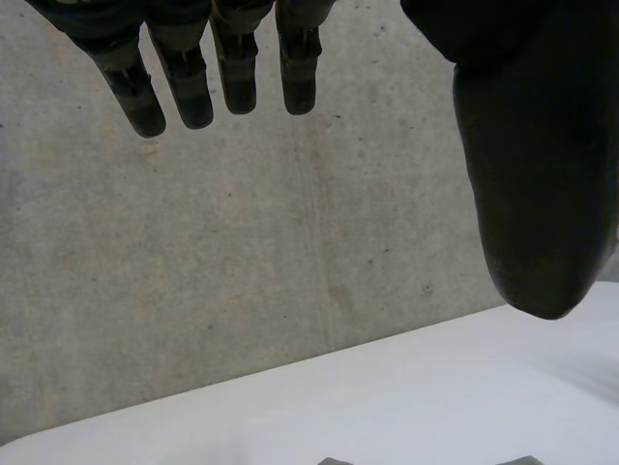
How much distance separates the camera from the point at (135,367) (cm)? The depth is 62.8 cm.
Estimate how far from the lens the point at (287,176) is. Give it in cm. Looks like 67.0 cm.
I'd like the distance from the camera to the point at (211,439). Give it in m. Around 0.500 m.
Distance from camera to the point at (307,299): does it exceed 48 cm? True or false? True.
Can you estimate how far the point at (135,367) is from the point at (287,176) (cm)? I'd say 41.1 cm.
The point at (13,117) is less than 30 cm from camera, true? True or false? False.
